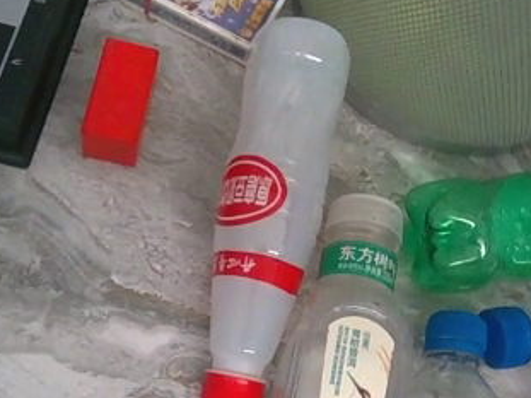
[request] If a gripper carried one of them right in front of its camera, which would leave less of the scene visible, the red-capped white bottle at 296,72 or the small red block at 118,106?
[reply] the red-capped white bottle
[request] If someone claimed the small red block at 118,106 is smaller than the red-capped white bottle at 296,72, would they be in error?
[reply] no
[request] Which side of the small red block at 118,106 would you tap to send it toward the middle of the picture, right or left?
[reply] left
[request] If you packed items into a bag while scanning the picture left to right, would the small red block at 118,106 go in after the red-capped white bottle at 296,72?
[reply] no
